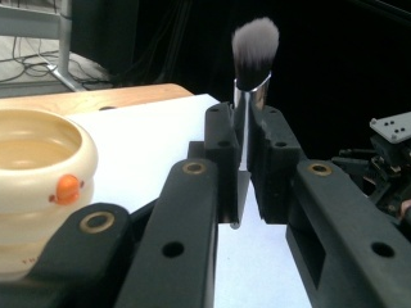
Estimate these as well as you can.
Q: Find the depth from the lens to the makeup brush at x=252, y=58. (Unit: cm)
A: About 8.5 cm
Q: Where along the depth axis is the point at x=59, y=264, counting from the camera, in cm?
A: About 5.2 cm
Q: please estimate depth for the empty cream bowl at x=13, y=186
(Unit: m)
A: About 0.179 m
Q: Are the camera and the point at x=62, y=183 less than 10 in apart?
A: Yes
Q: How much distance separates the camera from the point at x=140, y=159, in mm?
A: About 391 mm
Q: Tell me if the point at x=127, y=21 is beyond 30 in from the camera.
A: Yes
